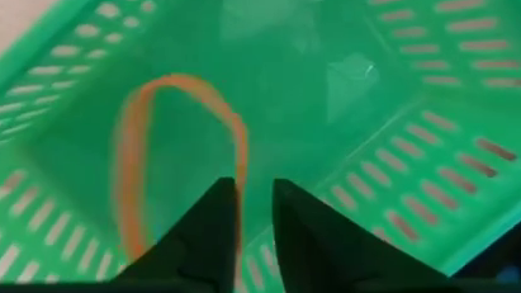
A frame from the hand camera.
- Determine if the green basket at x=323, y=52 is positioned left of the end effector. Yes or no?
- No
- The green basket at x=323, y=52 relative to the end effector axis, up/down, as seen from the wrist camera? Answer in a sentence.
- In the gripper's frame, the green basket at x=323, y=52 sits relative to its pointing line, up or down, at 0.029 meters up.
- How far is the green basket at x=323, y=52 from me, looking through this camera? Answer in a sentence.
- Measured from the camera, the green basket at x=323, y=52 is 0.146 meters away.
